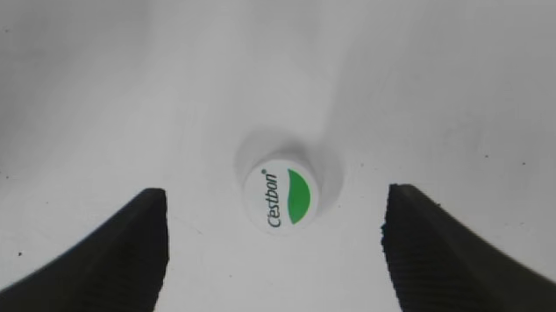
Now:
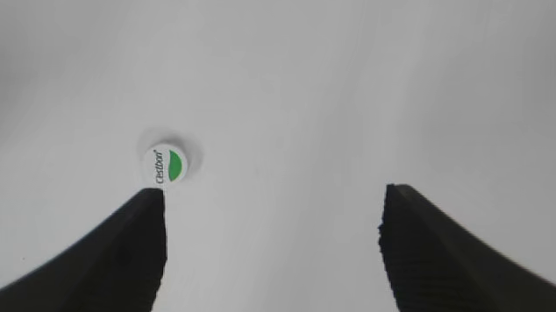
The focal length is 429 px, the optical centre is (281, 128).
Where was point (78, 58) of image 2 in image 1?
[137, 24]
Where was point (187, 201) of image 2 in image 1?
[320, 253]
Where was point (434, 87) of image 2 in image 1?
out of view
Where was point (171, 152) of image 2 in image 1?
[291, 172]
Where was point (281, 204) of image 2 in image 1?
hidden
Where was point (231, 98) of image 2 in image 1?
[389, 73]
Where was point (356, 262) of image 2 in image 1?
out of view
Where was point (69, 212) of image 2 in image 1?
hidden
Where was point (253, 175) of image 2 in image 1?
hidden
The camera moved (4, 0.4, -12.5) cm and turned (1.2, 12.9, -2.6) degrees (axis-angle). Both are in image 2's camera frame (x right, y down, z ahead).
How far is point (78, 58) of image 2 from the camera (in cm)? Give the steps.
Same point in image 1: (137, 24)
Lens distortion: small
With the camera's turn undone = (137, 24) rotated by (-1.2, -12.9, 2.6) degrees = (25, 13)
Shift in x = 25 - 78 = -53 px
Pixels from centre = 25 - 281 = -256 px
Depth = (focal length * move right - pixels from centre * move ahead) / shift = (429 * 4 - (-256) * (-12.5)) / (-53) = (1716 - 3200) / (-53) = -1484 / (-53) = 28.0 cm
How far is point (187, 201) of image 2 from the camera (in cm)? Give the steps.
Same point in image 1: (320, 253)
Lens distortion: small
With the camera's turn undone = (320, 253) rotated by (-1.2, -12.9, 2.6) degrees = (217, 263)
Shift in y = 263 - 201 = 62 px
Pixels from centre = 263 - 128 = 135 px
Depth = (focal length * move down - pixels from centre * move ahead) / shift = (429 * 0.4 - 135 * (-12.5)) / 62 = (171.6 - (-1687.5)) / 62 = 1859.1 / 62 = 30.0 cm
